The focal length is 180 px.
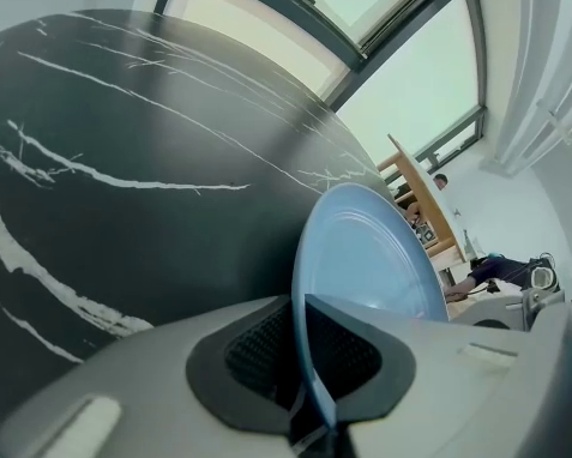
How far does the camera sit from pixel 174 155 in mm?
113

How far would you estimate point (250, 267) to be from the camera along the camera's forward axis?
0.114 metres

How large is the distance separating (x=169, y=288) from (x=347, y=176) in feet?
0.838

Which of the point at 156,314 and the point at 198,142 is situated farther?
the point at 198,142

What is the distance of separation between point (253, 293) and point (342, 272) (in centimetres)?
8.2

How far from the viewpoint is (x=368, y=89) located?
0.864 metres

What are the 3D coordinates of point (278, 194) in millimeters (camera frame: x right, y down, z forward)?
(-6, -30, 157)

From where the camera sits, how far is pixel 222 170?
13.3 centimetres

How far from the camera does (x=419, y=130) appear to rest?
1385mm

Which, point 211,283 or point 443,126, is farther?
point 443,126

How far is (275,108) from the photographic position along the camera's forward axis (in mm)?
230

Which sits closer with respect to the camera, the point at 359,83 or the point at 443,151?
the point at 359,83

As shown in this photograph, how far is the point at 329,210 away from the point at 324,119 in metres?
0.281

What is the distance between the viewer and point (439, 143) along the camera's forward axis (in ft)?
5.382

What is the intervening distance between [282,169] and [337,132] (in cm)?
24.5

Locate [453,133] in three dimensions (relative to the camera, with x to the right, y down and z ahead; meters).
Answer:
(2.036, -1.108, 1.495)

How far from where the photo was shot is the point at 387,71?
75.3 cm
